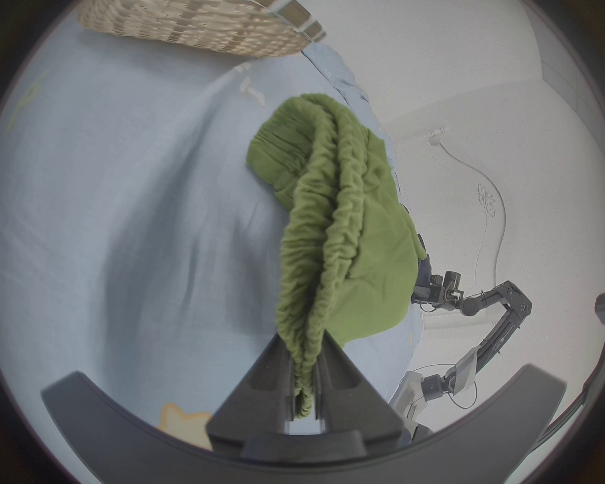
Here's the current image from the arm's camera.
**Report the depth value at point (184, 206).
A. 6.5 cm
B. 11.8 cm**
A.

**Report the depth value at point (259, 277).
A. 5.0 cm
B. 9.0 cm
C. 16.2 cm**
B.

**Report the depth value at point (235, 110).
A. 6.0 cm
B. 24.3 cm
C. 15.3 cm
D. 9.6 cm**
D.

**Report the depth value at point (342, 100).
A. 45.4 cm
B. 66.1 cm
C. 31.2 cm**
A.

**Report the depth value at point (219, 184).
A. 33.3 cm
B. 8.2 cm
C. 16.5 cm
D. 4.0 cm**
B.

**Report the depth value at point (266, 113).
A. 23.9 cm
B. 12.3 cm
C. 6.3 cm**
B.

**Estimate the camera's range to point (215, 124).
A. 4.5 cm
B. 2.4 cm
C. 8.3 cm**
C.

**Quick check: how far is point (266, 113) from point (219, 184)?
A. 16.7 cm
B. 9.6 cm**
B.

